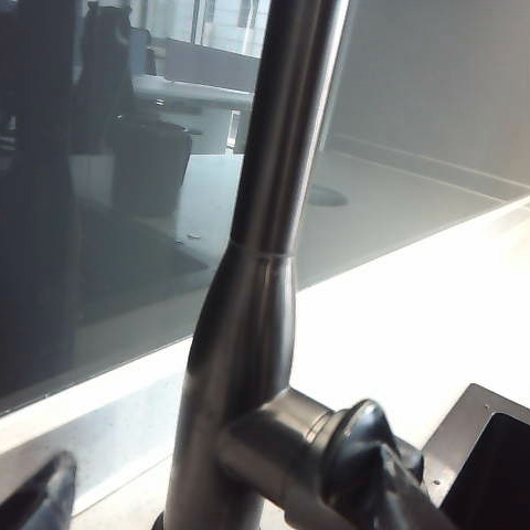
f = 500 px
Q: Distance the end effector must still advance to draw level with the faucet? Tell me briefly.
A: 5.9 cm.
Q: Find the left/right offset of the faucet relative to the tips of the gripper. Tell me briefly.
A: Approximately 0.3 cm to the right.
